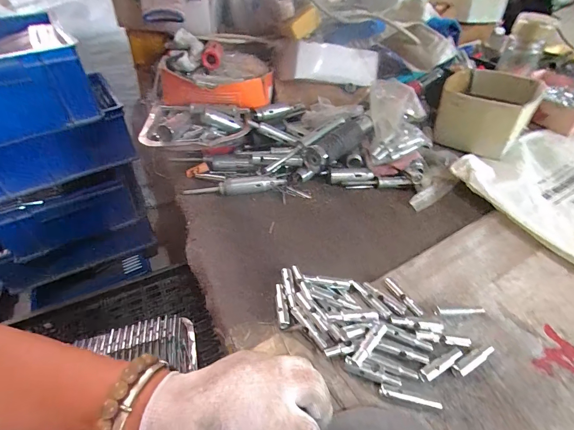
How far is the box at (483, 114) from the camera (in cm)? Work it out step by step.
Opposite edges: (443, 85), (537, 108)
Physical span ~ 18.4 cm
Span in the image = sqrt((537 - 443)**2 + (108 - 85)**2) = 97 px
Focal length ~ 320 px
Depth = focal length * physical span / span in the image = 320 * 18.4 / 97 = 60.7 cm
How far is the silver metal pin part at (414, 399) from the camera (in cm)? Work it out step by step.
Opposite edges: (379, 387), (442, 409)
Physical span ~ 5.9 cm
Span in the image = sqrt((442 - 379)**2 + (409 - 387)**2) = 67 px
Depth = focal length * physical span / span in the image = 320 * 5.9 / 67 = 28.2 cm
